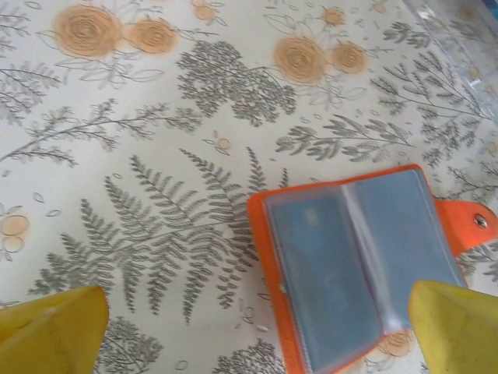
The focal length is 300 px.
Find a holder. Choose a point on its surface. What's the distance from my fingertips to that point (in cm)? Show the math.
Where the fingertips would meet: at (257, 298), depth ≈ 9.4 cm
Holder: at (358, 261), depth ≈ 18.5 cm
Ahead = object depth − fingertip depth = 18.5 − 9.4 = 9.1 cm
Right of the fingertips ≈ 6.4 cm
Down from the fingertips ≈ 1.1 cm
Total distance = √(ahead² + right² + down²) = √(9.1² + 6.4² + 1.1²) = 11.2 cm
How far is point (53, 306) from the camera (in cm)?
7.8
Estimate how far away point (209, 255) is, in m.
0.180
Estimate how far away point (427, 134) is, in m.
0.236
